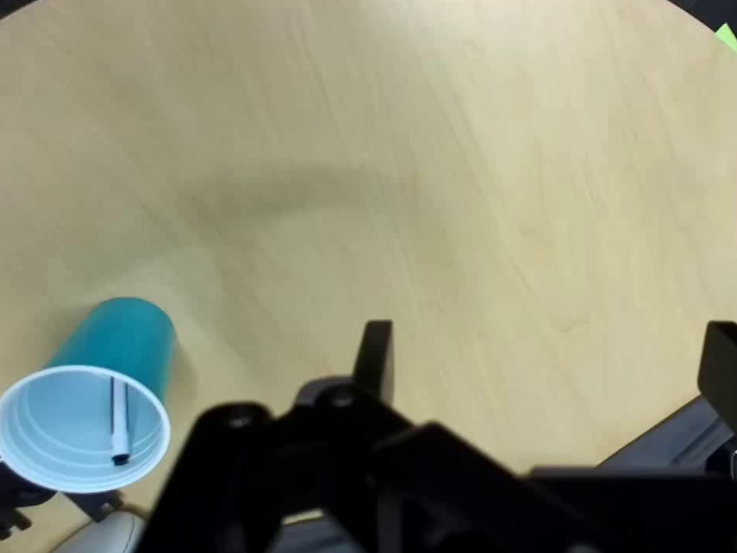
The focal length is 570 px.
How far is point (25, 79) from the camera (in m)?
0.365
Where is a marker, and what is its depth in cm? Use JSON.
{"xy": [120, 420], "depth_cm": 39.0}
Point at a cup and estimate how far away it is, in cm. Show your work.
Position in the image: (127, 338)
Opposite edges: (54, 355), (155, 464)
Size in pixels = √((155 − 54)² + (464 − 355)²) = 149 px
True size ≈ 9.3 cm
Distance = focal length × true size ÷ size in pixels = 570 × 9.3 ÷ 149 = 35.6 cm
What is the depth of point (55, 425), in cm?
38.2
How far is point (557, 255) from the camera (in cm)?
51.7
